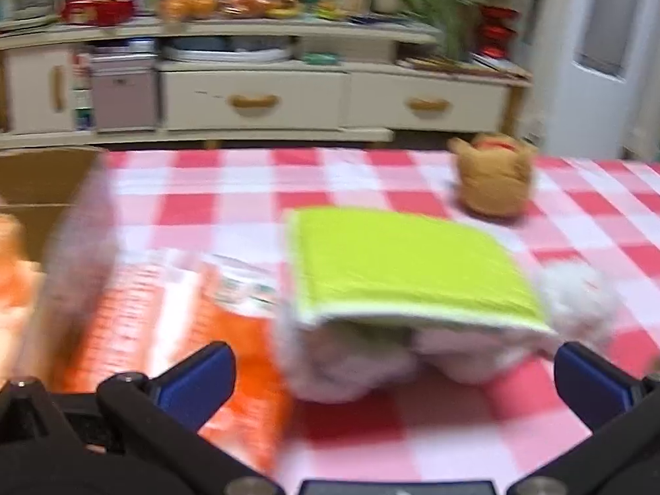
The depth of the green sponge cloth at <406, 269> is 21 centimeters.
The real-world width of the brown plush bear at <492, 178> is close to 7 centimeters.
Comparing the orange packet at <162, 309> and the brown plush bear at <492, 178>, the smaller distance from the camera belongs to the orange packet.
